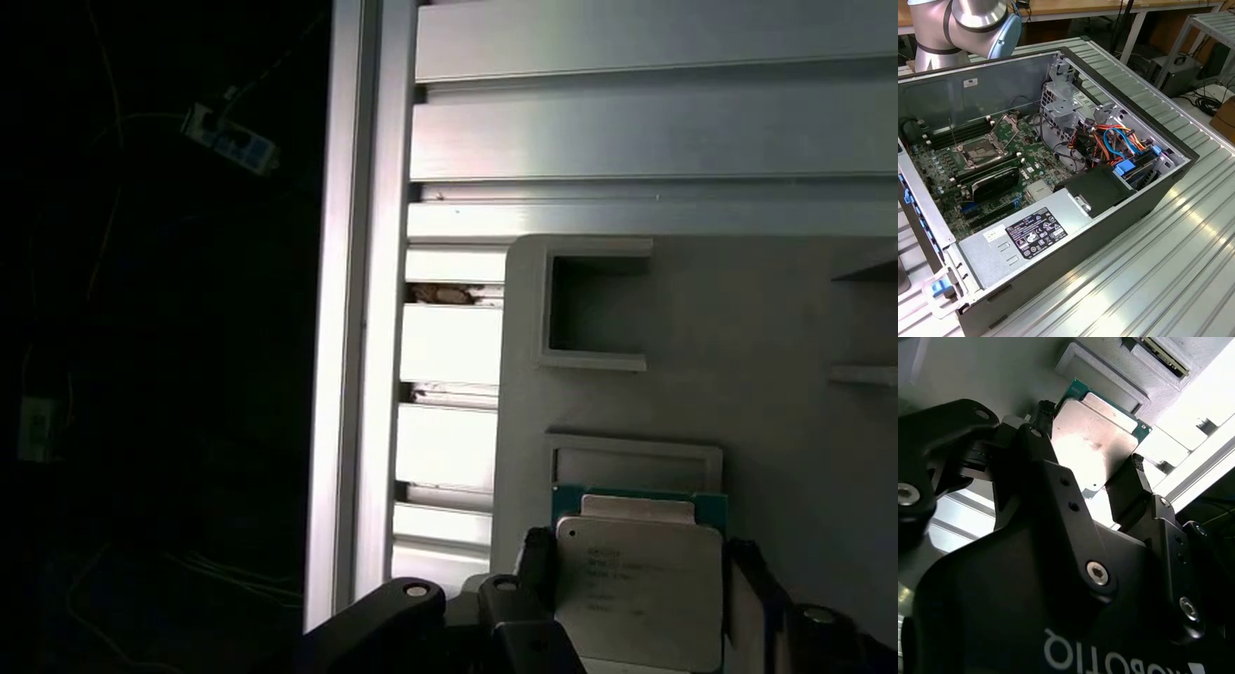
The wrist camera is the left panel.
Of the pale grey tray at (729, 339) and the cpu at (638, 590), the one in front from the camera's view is the cpu.
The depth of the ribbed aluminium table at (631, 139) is 20.1 cm.
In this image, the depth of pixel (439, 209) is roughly 21.9 cm.
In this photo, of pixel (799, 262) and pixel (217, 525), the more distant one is pixel (217, 525).
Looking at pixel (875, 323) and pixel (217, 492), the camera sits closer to pixel (875, 323).
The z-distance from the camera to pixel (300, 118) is 110.3 cm.
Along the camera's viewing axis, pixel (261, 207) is 111.8 cm out.
